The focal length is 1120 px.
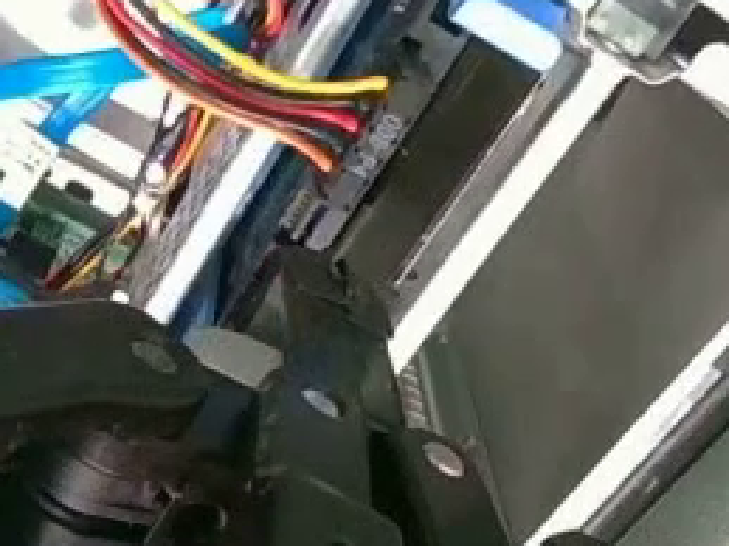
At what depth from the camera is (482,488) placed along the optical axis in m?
0.124

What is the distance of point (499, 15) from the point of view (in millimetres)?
164

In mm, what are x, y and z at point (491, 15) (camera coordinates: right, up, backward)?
(17, 36, -164)

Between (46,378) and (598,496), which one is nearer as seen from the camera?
(46,378)

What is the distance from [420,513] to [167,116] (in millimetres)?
210

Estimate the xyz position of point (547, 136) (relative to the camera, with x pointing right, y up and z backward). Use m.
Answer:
(0.028, 0.021, -0.181)

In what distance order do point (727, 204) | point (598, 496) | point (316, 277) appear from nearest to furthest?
point (316, 277) → point (598, 496) → point (727, 204)

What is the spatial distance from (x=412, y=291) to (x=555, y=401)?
0.086 meters

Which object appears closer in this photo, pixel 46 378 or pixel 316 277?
pixel 46 378

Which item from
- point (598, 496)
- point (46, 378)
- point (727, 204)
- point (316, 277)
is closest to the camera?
point (46, 378)

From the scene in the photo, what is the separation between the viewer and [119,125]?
1.085ft

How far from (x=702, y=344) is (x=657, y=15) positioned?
5.3cm

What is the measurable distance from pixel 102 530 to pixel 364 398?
38mm

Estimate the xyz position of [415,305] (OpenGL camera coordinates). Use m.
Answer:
(0.008, -0.006, -0.193)

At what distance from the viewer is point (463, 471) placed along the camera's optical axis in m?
0.125

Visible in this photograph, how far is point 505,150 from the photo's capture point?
0.183 metres

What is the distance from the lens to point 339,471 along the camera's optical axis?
108mm

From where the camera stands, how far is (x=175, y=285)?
19.5 cm

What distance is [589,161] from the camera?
31.6cm

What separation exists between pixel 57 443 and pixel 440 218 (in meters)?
0.100

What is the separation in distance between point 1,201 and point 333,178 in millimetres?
134

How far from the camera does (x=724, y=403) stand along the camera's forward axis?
18.7 cm
